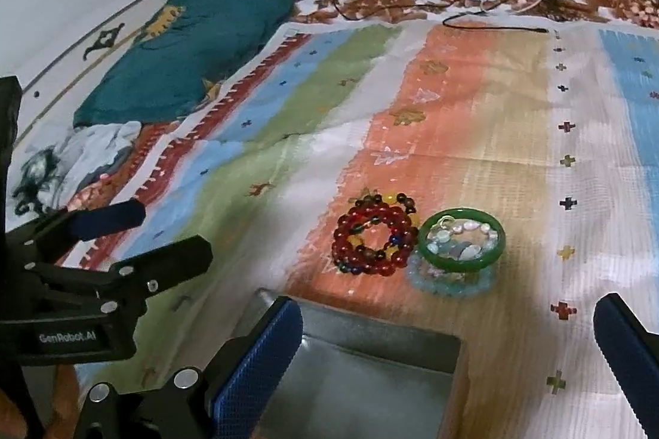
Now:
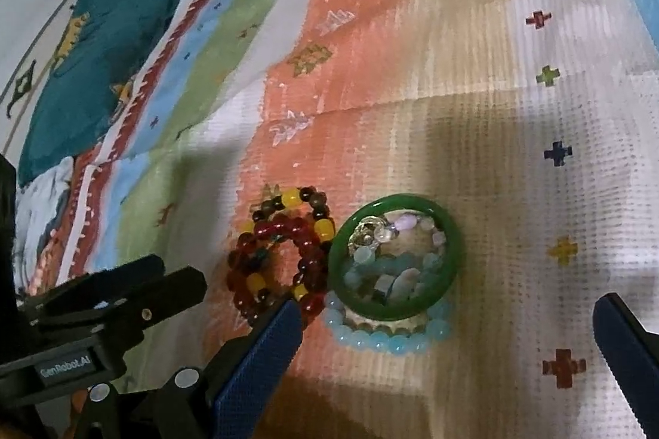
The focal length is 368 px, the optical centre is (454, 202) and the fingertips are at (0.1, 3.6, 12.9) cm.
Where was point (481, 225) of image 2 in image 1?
[518, 232]
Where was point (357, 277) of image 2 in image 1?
[436, 247]
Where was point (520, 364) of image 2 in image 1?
[536, 306]
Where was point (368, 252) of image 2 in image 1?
[445, 234]
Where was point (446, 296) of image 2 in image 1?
[492, 266]
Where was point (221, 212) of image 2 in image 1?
[321, 198]
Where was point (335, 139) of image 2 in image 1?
[425, 170]
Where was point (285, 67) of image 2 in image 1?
[388, 117]
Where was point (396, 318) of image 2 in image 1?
[459, 273]
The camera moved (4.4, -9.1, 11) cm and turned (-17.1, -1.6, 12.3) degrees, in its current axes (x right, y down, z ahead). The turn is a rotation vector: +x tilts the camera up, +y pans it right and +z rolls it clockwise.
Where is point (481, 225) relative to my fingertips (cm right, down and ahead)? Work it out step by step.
Match in image 1: (518, 232)
Lens distortion: small
Corrected for the turn = (518, 232) rotated by (17.1, 1.6, -12.3) degrees = (523, 105)
Disparity in y = 105 - 225 = -120 px
Pixels from centre = 105 - 202 = -97 px
Depth = (focal length × move down - pixels from centre × move ahead) / disparity = (368 × (-9.1) - (-97) × 11) / (-120) = (-3348.8 - (-1067)) / (-120) = -2281.8 / (-120) = 19.0 cm
Right of the camera = (x - centre x) × depth / focal length = (481 - 454) × 19.0 / 368 = 1.4 cm
Down from the camera = (y - centre y) × depth / focal length = (225 - 202) × 19.0 / 368 = 1.2 cm
Offset = (right, down, depth) - fingertips = (1.4, 1.2, 19.0) - (0.1, 3.6, 12.9) = (1.3, -2.4, 6.1) cm
Between the fingers? no
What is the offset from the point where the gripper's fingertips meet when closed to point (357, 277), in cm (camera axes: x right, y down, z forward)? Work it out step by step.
Match in image 1: (436, 247)
Lens distortion: small
Corrected for the turn = (436, 247) rotated by (17.1, 1.6, -12.3) degrees = (444, 139)
Disparity in y = 139 - 277 = -138 px
Pixels from centre = 139 - 202 = -63 px
Depth = (focal length × move down - pixels from centre × move ahead) / disparity = (368 × (-9.1) - (-63) × 11) / (-138) = (-3348.8 - (-693)) / (-138) = -2655.8 / (-138) = 19.2 cm
Right of the camera ≈ -5.3 cm
Down from the camera ≈ 4.1 cm
Offset = (right, down, depth) - fingertips = (-5.3, 4.1, 19.2) - (0.1, 3.6, 12.9) = (-5.4, 0.5, 6.3) cm
Between the fingers? no
